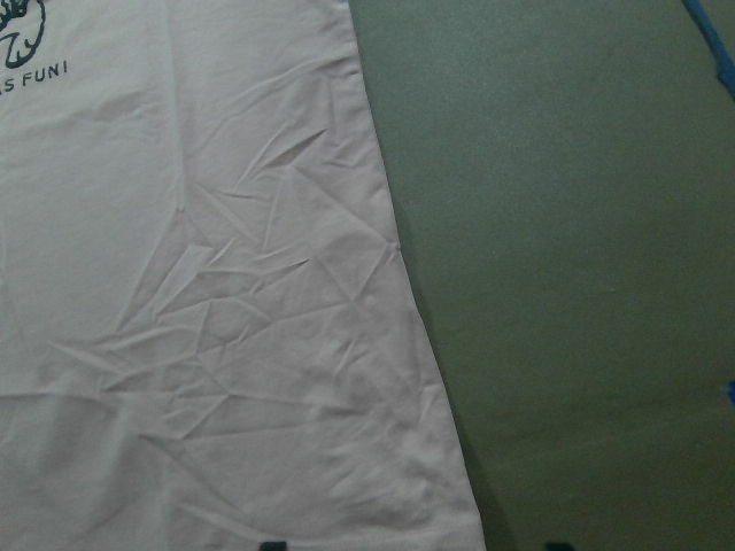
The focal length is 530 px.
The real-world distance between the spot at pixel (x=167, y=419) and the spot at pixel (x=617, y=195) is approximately 0.248 m.
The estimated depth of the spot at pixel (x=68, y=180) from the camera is 0.321 m.
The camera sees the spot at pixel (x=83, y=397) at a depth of 0.281 m.
